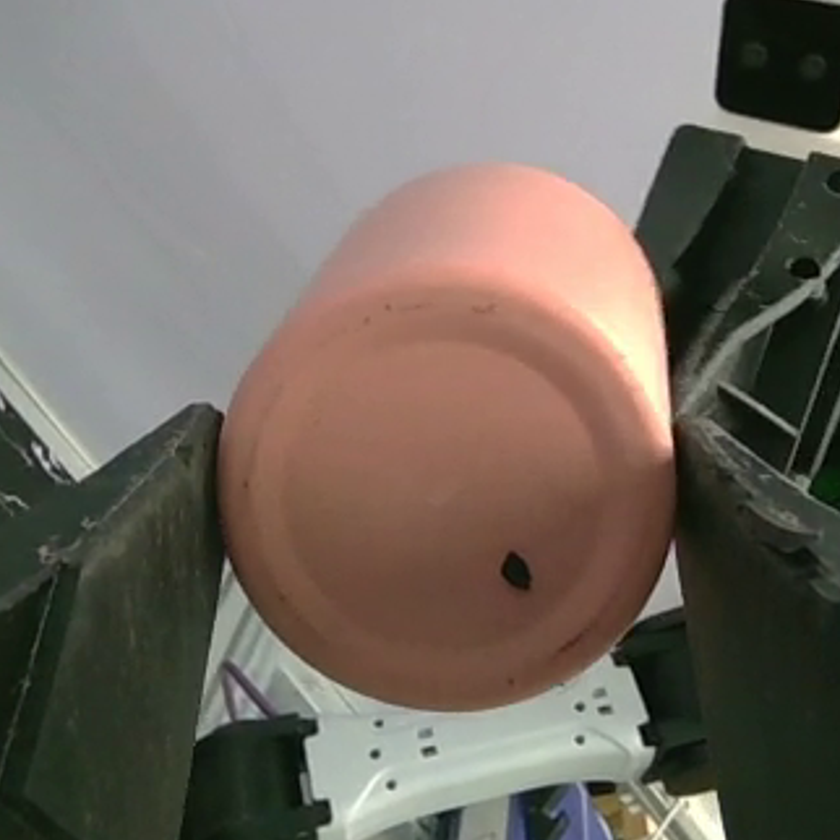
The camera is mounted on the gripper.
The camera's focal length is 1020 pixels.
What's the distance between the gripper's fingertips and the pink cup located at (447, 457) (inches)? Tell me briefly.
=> The distance separating the pink cup located at (447, 457) from the fingertips is 0.8 inches.
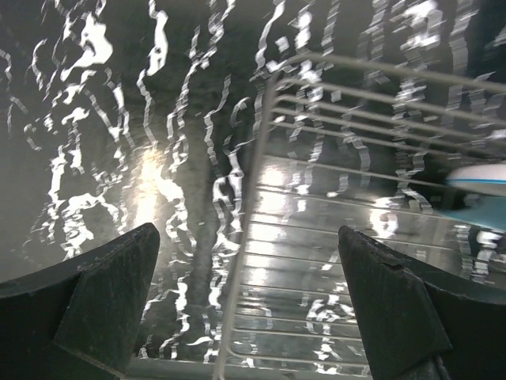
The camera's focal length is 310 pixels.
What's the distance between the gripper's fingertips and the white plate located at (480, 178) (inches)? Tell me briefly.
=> The distance separating the white plate located at (480, 178) from the fingertips is 6.7 inches.
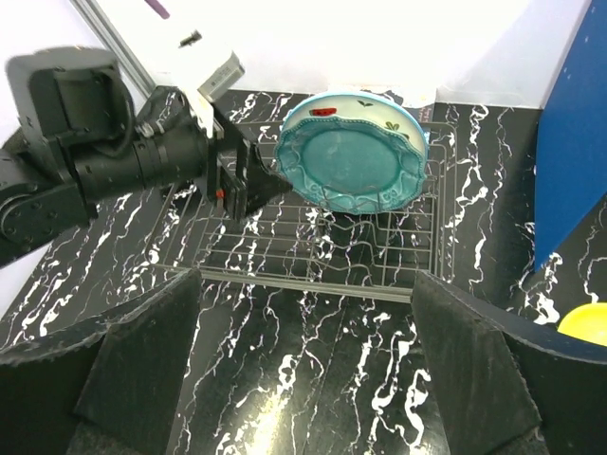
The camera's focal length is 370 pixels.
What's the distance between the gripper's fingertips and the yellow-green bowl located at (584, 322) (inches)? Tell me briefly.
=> The distance separating the yellow-green bowl located at (584, 322) from the fingertips is 16.7 inches.
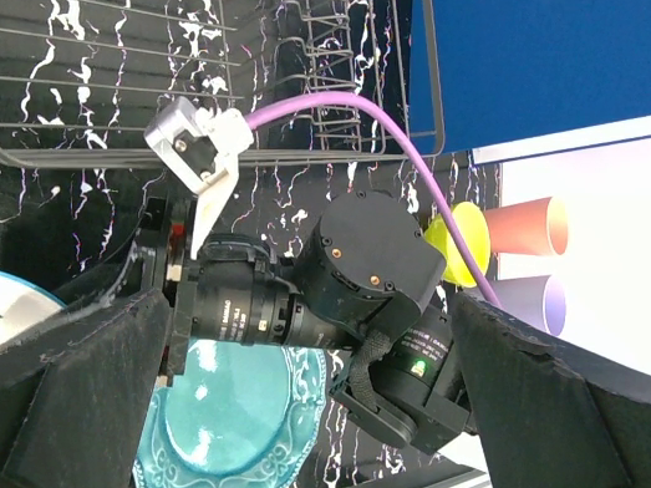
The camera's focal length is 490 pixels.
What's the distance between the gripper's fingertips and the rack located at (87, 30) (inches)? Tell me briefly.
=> The distance separating the rack located at (87, 30) from the fingertips is 12.8 inches.
